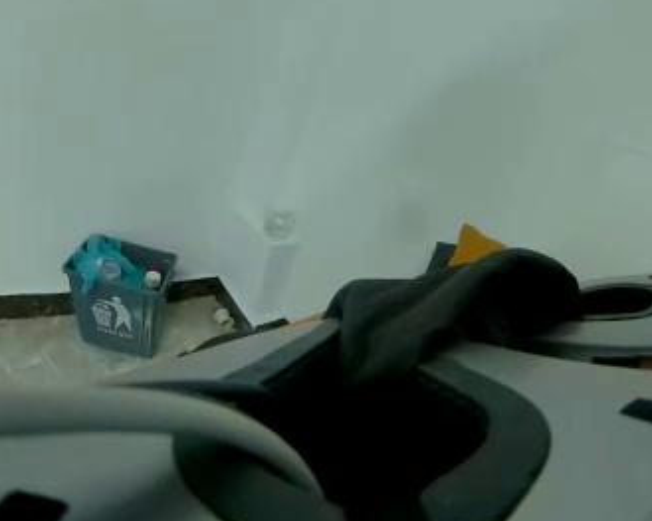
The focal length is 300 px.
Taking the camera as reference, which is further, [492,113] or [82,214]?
[82,214]

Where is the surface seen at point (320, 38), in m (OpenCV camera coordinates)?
(-0.025, -0.609, 0.678)

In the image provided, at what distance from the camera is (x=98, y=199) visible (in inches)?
26.35

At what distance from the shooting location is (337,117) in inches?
27.59

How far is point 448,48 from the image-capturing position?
0.475 m

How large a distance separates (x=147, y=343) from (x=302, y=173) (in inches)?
24.17

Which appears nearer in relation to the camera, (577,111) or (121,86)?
(577,111)

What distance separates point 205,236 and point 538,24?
1.039m

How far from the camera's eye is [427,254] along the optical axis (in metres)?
0.618

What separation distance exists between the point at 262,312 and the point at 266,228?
269 millimetres

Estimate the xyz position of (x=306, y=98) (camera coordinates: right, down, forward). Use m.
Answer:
(-0.062, -0.453, 0.756)

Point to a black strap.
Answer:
[442, 308]

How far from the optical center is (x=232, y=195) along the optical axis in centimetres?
91.9

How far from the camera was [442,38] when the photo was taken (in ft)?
1.563

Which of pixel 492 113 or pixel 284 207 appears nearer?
pixel 492 113

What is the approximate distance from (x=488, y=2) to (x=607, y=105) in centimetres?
30.8

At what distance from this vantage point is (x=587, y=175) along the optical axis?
0.384 metres

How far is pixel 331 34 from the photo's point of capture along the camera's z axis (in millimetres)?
652
